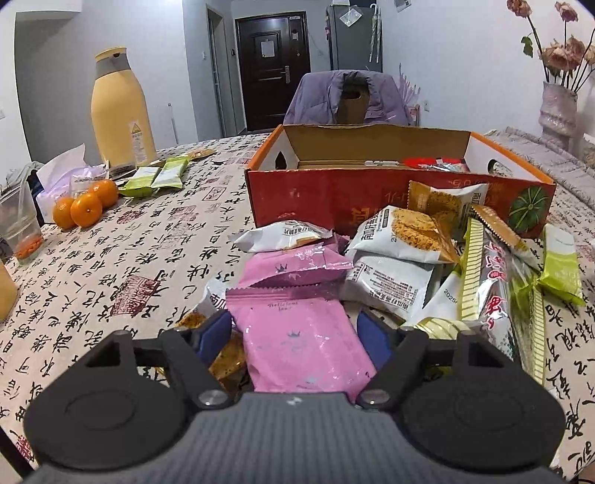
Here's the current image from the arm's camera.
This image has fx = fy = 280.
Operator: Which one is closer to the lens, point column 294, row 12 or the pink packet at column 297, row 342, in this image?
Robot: the pink packet at column 297, row 342
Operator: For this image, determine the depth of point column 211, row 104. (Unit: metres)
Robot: 2.892m
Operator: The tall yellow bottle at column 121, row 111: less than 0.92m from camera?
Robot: yep
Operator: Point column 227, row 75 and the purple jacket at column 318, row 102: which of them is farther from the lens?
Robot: point column 227, row 75
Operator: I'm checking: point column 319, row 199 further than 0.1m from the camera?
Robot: yep
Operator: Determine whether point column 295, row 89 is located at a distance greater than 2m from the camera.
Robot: yep
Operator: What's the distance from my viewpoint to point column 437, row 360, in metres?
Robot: 0.082m
